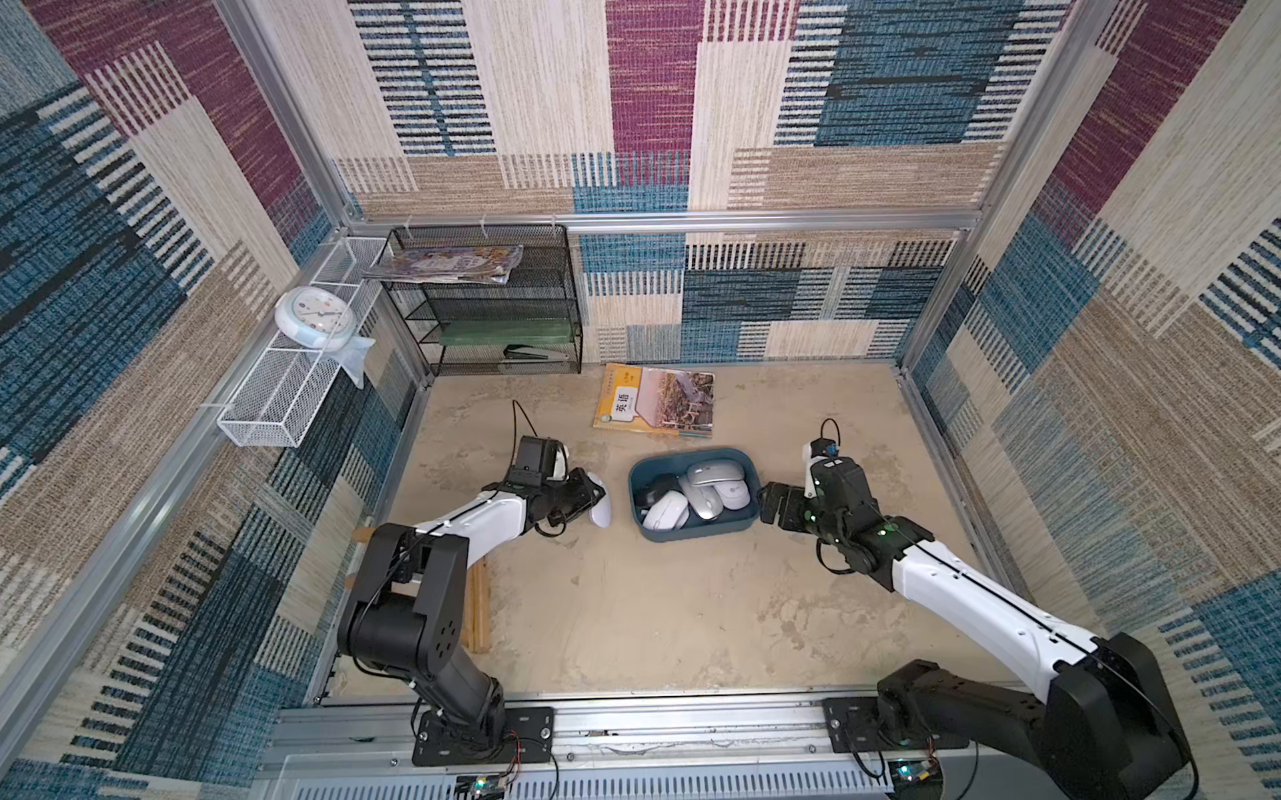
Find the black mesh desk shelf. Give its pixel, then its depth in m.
(505, 301), 1.129 m
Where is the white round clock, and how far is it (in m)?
(309, 317), 0.761 m
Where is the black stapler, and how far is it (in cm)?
(513, 352), 111.2 cm
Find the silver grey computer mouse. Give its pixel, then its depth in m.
(707, 473), 0.992 m
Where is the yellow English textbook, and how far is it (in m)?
(668, 401), 1.145 m
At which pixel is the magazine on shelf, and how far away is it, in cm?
(492, 264), 88.7 cm
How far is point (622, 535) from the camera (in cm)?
95.1
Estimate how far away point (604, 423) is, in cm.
111.3
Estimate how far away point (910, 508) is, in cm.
98.1
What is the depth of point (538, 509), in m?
0.72
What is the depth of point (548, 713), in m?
0.77
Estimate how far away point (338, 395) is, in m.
0.94
